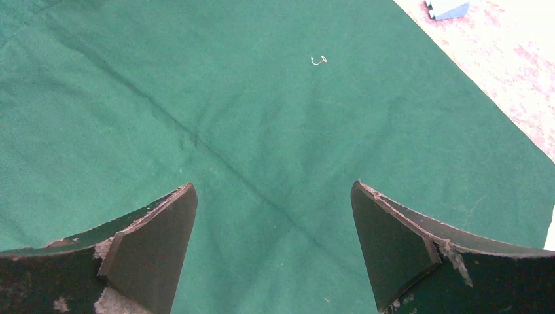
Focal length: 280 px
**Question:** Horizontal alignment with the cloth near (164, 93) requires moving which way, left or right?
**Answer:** My answer: left.

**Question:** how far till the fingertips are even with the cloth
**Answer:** It's 13.8 centimeters.

